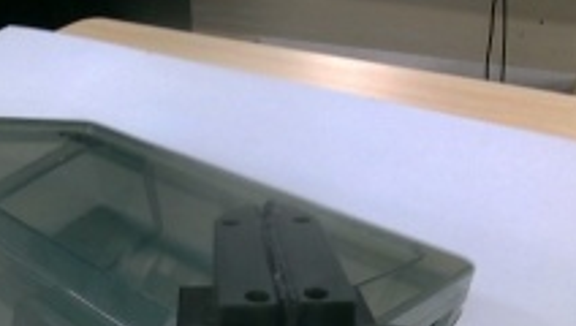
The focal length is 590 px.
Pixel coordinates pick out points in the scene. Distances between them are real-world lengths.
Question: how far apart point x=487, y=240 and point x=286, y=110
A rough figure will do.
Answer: 16 cm

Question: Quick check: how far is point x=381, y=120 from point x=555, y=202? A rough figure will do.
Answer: 11 cm

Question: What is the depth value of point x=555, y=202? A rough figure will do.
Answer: 30 cm

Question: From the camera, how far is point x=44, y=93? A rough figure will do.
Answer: 44 cm

